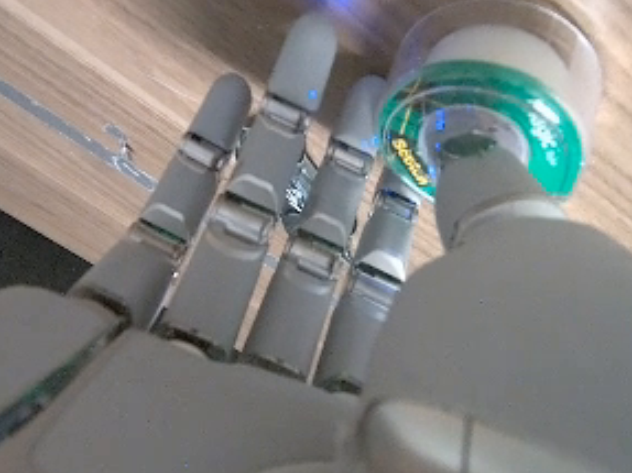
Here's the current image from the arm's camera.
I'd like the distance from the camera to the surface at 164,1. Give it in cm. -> 17.3
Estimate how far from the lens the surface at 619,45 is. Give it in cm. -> 12.3
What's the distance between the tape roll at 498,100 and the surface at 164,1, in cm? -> 12.3
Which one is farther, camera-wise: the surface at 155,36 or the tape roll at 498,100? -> surface at 155,36
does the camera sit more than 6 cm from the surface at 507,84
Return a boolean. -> True
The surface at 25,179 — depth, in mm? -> 384
